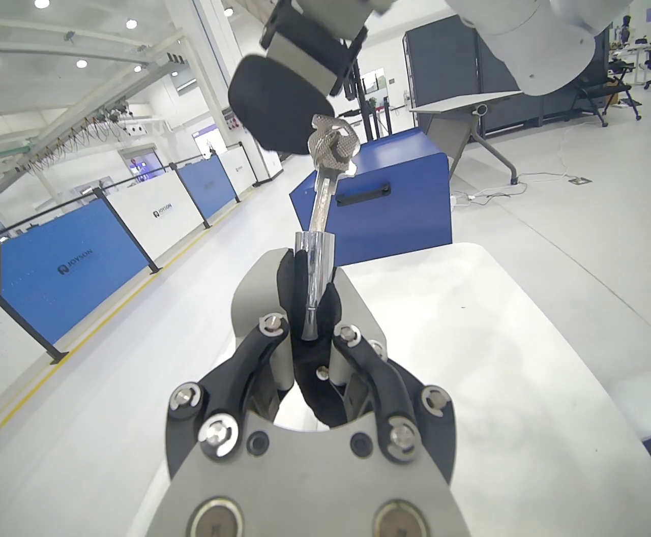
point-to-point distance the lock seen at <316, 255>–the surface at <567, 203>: 2.36 m
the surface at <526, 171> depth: 2.17 m
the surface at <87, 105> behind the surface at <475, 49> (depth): 0.97 m
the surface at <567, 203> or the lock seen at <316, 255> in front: the lock seen at <316, 255>
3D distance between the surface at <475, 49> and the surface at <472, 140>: 1.15 m
